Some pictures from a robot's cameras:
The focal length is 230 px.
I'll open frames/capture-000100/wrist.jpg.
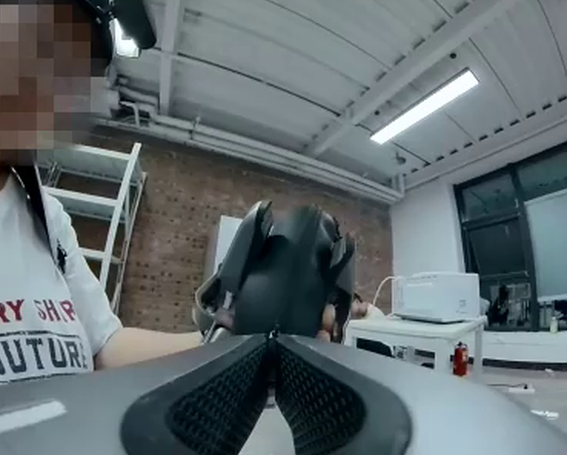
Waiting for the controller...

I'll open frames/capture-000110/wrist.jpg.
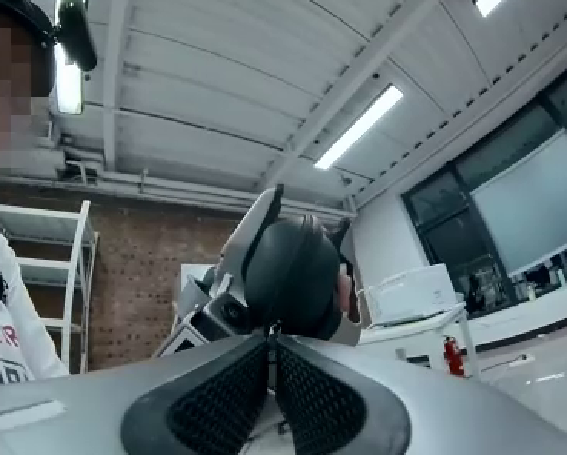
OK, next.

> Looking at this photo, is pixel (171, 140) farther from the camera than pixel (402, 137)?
no
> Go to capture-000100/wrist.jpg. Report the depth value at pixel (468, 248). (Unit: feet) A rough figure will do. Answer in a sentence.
Pixel (468, 248) is at a depth of 9 ft.
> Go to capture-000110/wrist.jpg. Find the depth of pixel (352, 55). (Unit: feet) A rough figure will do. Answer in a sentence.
From the lens, pixel (352, 55) is about 6 ft away.
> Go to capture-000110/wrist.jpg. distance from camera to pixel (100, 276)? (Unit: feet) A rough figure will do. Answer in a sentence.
From where the picture was taken, pixel (100, 276) is about 6 ft away.
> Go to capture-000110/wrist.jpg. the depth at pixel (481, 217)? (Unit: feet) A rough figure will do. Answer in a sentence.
The camera is separated from pixel (481, 217) by 8 ft.
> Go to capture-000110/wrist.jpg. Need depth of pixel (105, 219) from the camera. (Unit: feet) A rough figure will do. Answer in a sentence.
The depth of pixel (105, 219) is 7 ft.
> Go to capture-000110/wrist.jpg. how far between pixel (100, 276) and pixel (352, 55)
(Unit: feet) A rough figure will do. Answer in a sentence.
Pixel (100, 276) and pixel (352, 55) sit about 10 ft from each other.
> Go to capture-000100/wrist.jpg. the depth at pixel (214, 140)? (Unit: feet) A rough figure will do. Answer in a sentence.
The distance between the camera and pixel (214, 140) comes out to 8 ft.
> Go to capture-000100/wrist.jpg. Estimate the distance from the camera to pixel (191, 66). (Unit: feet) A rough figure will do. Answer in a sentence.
In camera coordinates, pixel (191, 66) has a depth of 6 ft.
